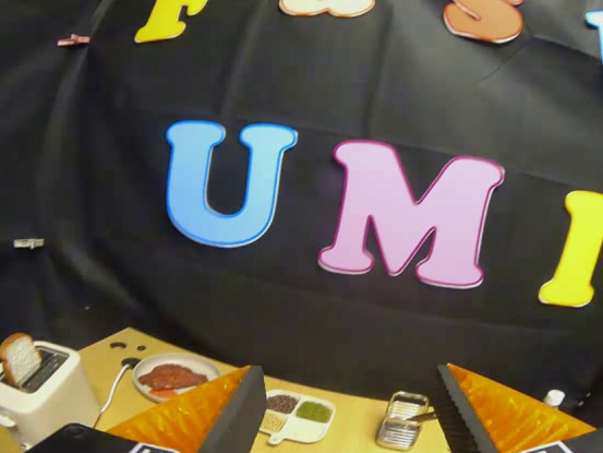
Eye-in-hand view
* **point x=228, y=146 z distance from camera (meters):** 0.754
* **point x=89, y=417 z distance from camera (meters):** 0.447
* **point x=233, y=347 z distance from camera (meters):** 0.826
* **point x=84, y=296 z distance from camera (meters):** 0.949
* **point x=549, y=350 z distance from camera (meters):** 0.632
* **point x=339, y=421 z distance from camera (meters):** 0.606
